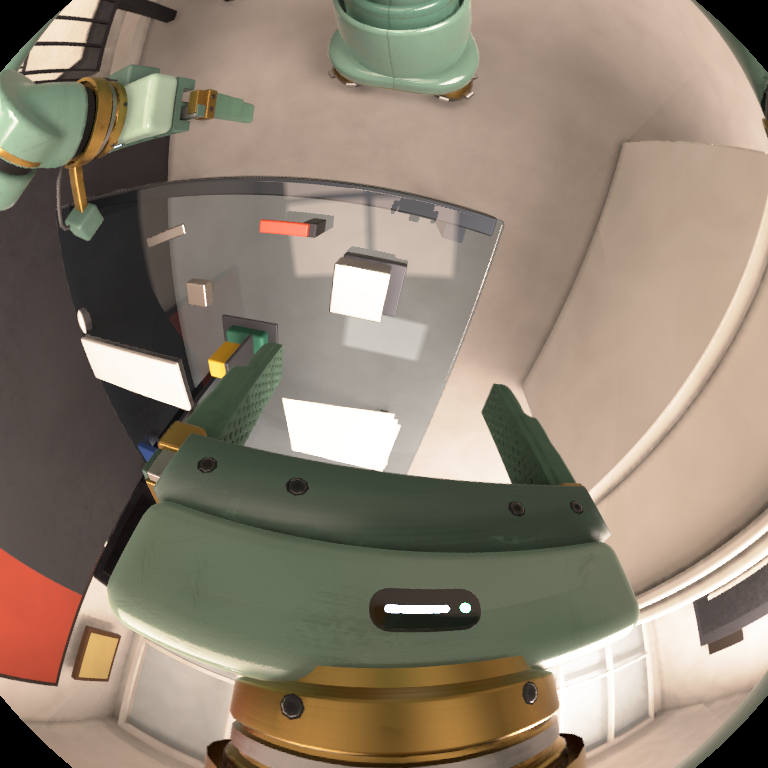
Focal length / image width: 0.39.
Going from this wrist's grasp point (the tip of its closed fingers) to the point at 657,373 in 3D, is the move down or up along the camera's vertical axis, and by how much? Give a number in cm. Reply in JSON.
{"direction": "up", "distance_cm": 2.8}

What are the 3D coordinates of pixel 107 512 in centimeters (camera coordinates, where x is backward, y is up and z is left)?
(-95.3, -65.9, 141.8)

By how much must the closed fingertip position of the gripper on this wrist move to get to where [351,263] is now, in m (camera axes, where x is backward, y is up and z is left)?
(-0.294, 0.190, 0.054)

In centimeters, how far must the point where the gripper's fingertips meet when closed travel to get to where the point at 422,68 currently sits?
91.9

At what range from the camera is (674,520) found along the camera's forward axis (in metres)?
0.471

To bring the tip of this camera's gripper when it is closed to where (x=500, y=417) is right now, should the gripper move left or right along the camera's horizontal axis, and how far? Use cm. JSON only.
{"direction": "right", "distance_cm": 5.5}

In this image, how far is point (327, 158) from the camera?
3.030ft

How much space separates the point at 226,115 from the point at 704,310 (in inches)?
39.54

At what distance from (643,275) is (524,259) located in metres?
0.525

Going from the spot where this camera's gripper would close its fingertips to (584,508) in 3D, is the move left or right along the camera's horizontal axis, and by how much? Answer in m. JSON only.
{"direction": "right", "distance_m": 0.052}

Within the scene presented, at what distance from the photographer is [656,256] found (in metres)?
0.606

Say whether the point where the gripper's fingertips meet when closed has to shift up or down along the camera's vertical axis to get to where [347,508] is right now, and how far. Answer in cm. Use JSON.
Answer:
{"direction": "down", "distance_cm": 2.7}

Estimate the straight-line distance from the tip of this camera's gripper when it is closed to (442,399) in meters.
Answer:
1.506

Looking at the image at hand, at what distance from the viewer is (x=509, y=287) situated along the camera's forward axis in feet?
3.894

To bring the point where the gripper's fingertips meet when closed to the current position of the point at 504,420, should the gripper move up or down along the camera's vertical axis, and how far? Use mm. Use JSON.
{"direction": "down", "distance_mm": 19}

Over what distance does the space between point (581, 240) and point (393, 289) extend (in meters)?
1.076

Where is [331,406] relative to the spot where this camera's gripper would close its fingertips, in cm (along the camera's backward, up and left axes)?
(-55.5, -5.6, 12.9)

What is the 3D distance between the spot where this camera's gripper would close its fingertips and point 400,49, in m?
0.816

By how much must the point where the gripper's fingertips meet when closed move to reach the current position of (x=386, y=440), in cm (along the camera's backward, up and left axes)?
(-61.1, -14.9, -0.4)

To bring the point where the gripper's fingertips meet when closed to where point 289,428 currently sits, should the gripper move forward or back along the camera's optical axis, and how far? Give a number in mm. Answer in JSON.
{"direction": "forward", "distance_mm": 626}
